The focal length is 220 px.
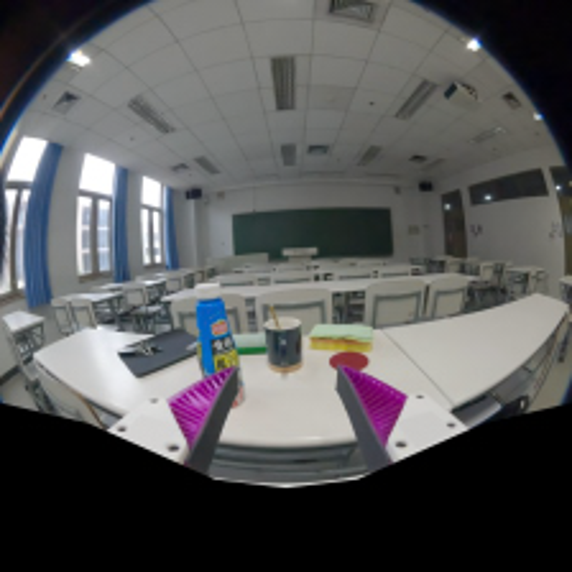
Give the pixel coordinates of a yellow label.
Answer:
(225, 361)

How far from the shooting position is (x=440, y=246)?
224.92 inches

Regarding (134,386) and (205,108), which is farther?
(205,108)

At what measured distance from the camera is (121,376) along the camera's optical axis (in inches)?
15.54

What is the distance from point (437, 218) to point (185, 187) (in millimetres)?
7576

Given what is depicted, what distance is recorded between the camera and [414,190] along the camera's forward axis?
5.856 m

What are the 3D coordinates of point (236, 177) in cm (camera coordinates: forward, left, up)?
(515.7, 127.9, 275.1)

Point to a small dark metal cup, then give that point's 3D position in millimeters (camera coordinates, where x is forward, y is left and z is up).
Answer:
(284,343), at (435, 3, -116)

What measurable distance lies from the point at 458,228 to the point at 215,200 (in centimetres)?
702.5

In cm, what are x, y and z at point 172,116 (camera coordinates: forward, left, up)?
(207.5, 157.5, 233.6)

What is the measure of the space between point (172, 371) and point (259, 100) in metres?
3.228

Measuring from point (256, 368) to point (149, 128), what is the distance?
11.704 feet

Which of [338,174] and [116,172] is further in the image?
[338,174]

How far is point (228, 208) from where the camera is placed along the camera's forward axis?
5.845 metres

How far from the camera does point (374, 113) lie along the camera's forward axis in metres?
2.519

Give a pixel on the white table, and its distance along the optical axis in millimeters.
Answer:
(287,430), 283 millimeters

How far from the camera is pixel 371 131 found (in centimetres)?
311.4

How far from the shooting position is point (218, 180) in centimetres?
515.2

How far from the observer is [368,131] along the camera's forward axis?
10.255 ft

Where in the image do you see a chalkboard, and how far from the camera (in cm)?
[312, 228], 565.3 cm

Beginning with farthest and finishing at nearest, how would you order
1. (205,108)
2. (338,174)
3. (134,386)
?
(338,174) > (205,108) > (134,386)
